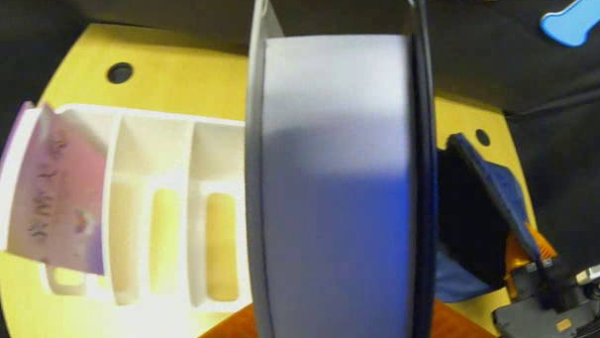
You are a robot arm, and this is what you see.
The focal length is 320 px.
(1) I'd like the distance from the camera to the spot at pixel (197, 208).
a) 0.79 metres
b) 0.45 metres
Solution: b) 0.45 metres
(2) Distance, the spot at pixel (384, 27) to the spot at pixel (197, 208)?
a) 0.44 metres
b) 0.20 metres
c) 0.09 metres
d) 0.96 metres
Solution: a) 0.44 metres
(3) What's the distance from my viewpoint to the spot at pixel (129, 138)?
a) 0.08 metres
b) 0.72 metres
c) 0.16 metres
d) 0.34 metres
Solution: d) 0.34 metres
